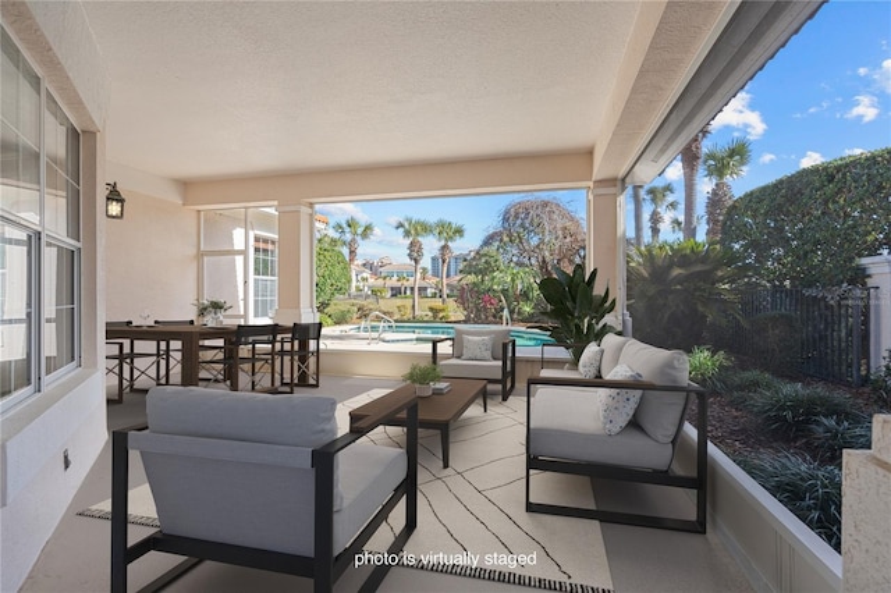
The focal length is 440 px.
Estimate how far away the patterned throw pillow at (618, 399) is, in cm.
227.9
